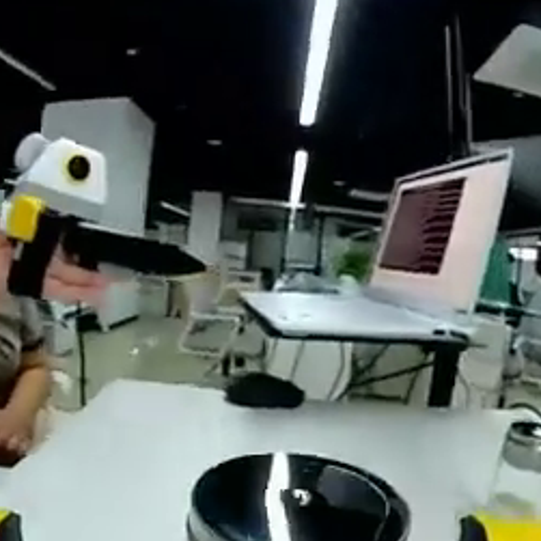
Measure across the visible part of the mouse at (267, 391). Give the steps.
Real span ≈ 9.8 cm
Edges: (225, 391), (302, 391)
Span in the image = 302 - 225 = 77 px
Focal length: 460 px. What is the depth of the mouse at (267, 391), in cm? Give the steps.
Depth = focal length · real span / span in the image = 460 · 9.8 / 77 = 58.5 cm
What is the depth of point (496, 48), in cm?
228.3
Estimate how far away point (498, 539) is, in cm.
8.3
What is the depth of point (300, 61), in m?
3.40
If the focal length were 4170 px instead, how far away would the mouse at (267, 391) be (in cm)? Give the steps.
Depth = focal length · real span / span in the image = 4170 · 9.8 / 77 = 530.7 cm
